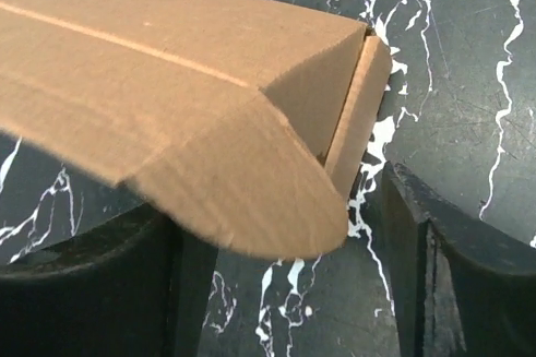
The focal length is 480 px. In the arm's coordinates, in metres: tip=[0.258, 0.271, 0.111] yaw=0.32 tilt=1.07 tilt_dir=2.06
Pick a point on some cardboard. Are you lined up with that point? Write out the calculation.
Cardboard: pixel (198, 90)
Spot straight below the gripper: (301, 173)
Error right in the image ≈ -0.006 m
Error up in the image ≈ 0.017 m
Image right, in the arm's axes = (cos(yaw), sin(yaw)) = (cos(0.32), sin(0.32)) = (0.949, 0.315)
Image up, in the arm's axes = (-sin(yaw), cos(yaw)) = (-0.315, 0.949)
Move = error right * image right + error up * image up = -0.006 * (0.949, 0.315) + 0.017 * (-0.315, 0.949) = (-0.011, 0.014) m
New position = tip + move = (0.258, 0.271) + (-0.011, 0.014) = (0.247, 0.285) m
Length of the move = sqrt((-0.011)^2 + 0.014^2) = 0.018 m
Lined up (within 0.02 m)? 0.018 < 0.02, so yes
